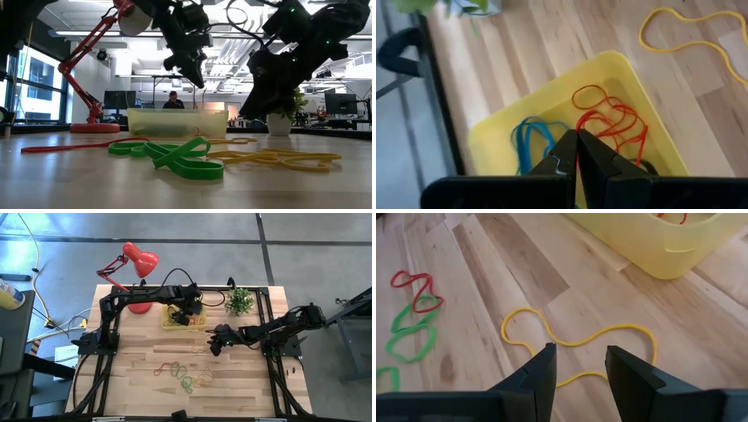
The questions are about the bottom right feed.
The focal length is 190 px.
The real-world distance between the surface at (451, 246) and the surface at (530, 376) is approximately 29.4 cm.
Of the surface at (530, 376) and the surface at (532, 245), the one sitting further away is the surface at (532, 245).
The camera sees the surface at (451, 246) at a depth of 27.8 cm.
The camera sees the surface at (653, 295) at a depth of 16.0 cm.
